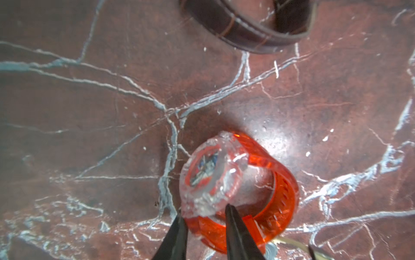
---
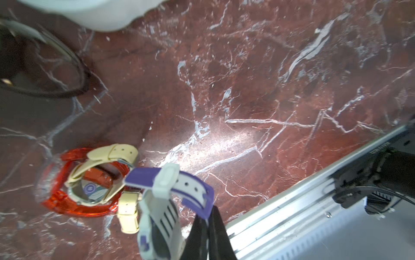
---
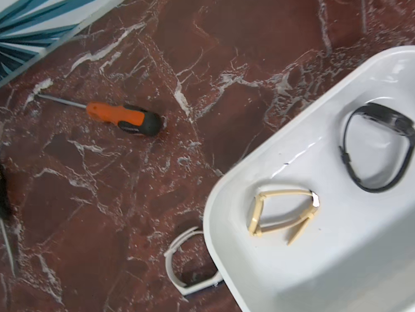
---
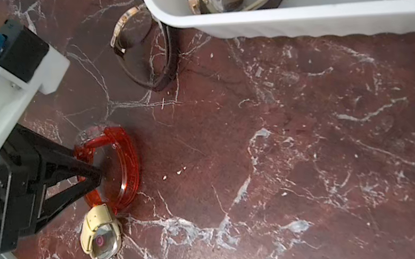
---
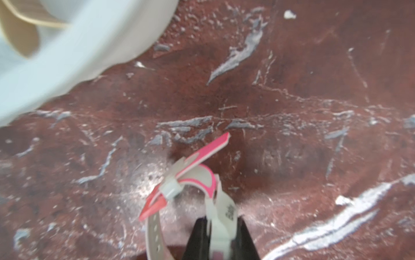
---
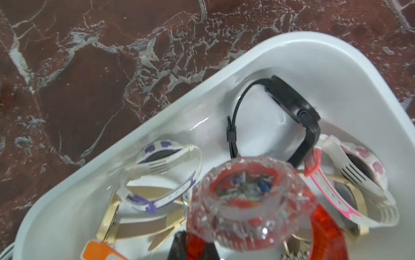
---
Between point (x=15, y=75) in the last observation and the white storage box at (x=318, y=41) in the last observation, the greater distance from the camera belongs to point (x=15, y=75) in the last observation.
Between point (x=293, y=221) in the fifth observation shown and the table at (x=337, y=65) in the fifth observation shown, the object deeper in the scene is point (x=293, y=221) in the fifth observation shown.
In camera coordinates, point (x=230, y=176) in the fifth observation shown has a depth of 0.112 m.
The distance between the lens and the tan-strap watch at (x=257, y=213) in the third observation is 0.271 m.
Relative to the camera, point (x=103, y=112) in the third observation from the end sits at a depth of 0.355 m.
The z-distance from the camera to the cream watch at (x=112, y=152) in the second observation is 0.123 m.
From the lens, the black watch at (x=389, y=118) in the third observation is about 0.232 m away.
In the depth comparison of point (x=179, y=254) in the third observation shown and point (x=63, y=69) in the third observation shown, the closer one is point (x=179, y=254) in the third observation shown.
